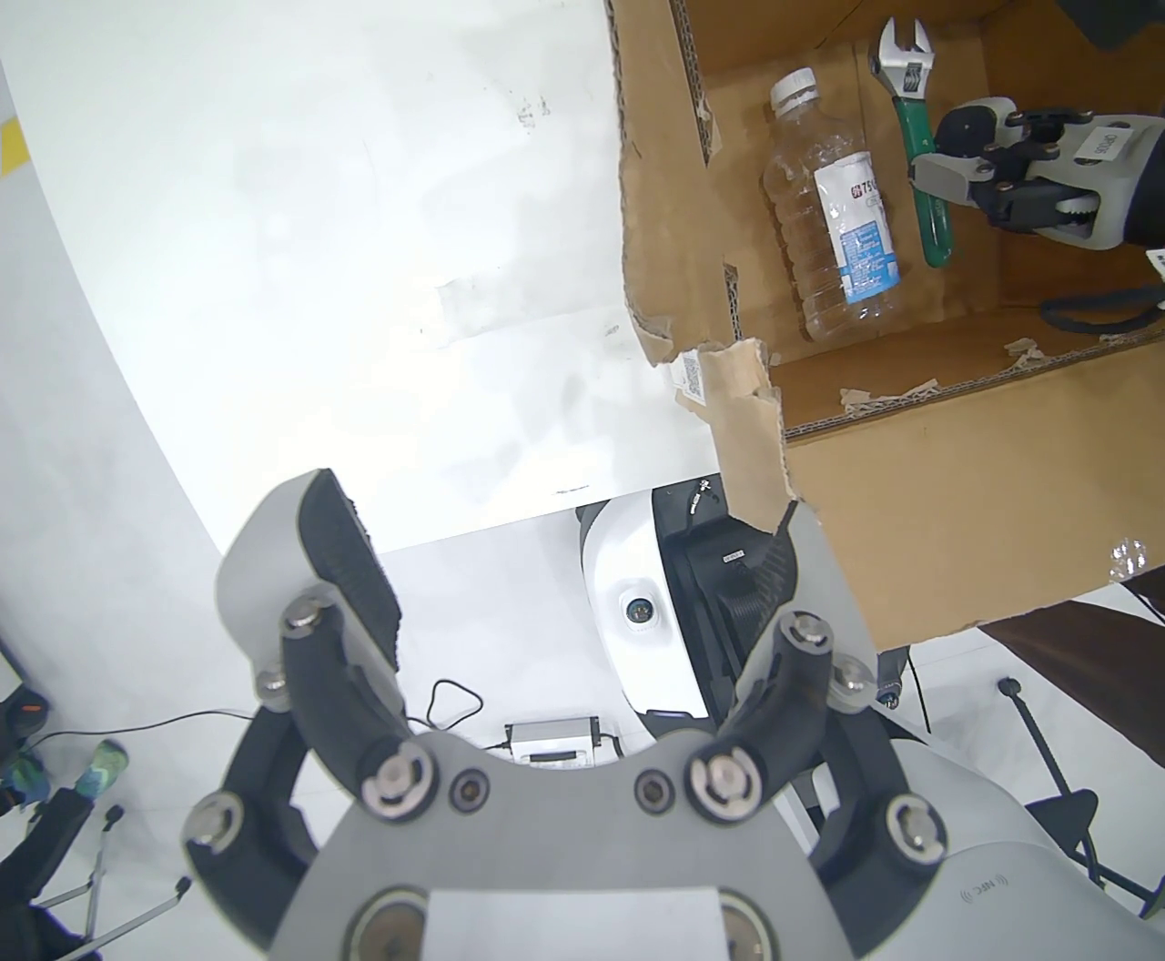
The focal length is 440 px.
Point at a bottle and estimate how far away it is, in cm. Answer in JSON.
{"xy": [819, 175], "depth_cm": 27.3}
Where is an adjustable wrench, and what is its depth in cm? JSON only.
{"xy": [904, 71], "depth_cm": 23.1}
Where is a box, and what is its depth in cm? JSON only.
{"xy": [988, 479], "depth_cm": 21.8}
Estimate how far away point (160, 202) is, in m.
0.318
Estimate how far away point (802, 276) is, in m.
0.329
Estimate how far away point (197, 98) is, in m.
0.294
